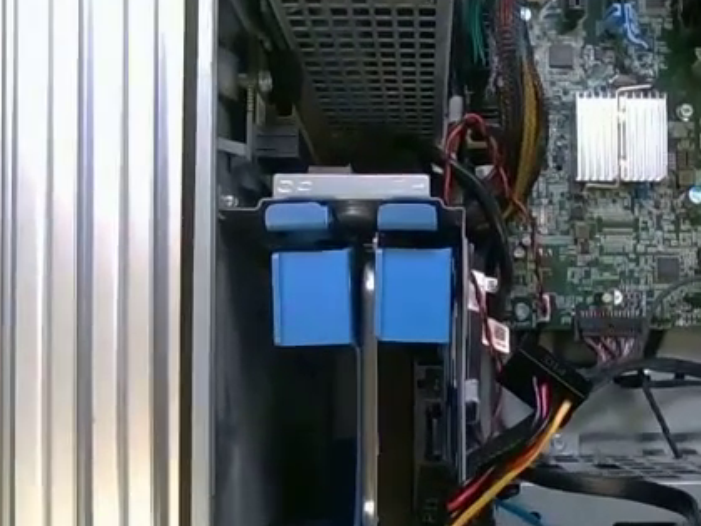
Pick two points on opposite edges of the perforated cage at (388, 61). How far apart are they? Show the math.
Actual size ≈ 5.0 cm
Opposite edges: (301, 61), (448, 61)
Size in pixels = 448 - 301 = 147 px
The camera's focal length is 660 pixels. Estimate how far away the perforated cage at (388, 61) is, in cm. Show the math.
Depth = focal length * actual size / size in pixels = 660 * 5.0 / 147 = 22.4 cm
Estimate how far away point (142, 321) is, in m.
0.335
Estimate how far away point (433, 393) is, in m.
0.190
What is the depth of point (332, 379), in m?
0.323
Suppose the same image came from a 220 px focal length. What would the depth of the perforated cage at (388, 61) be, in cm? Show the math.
Depth = focal length * actual size / size in pixels = 220 * 5.0 / 147 = 7.5 cm
